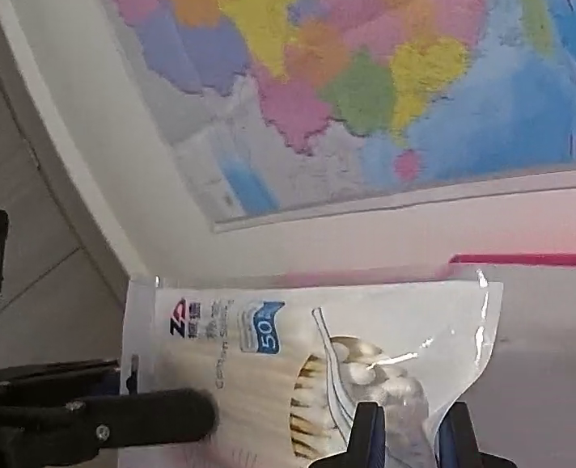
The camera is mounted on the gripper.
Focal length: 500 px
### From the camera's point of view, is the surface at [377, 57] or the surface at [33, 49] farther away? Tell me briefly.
Probably the surface at [33, 49].

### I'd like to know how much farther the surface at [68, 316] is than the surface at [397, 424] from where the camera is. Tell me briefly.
Around 125.3 cm, I think.

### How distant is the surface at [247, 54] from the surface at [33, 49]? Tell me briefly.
113.3 cm or so.

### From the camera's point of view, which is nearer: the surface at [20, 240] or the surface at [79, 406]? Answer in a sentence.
That would be the surface at [79, 406].

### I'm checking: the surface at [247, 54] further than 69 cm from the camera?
no

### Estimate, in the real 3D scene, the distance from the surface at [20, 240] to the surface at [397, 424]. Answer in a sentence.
The distance is about 145.6 cm.

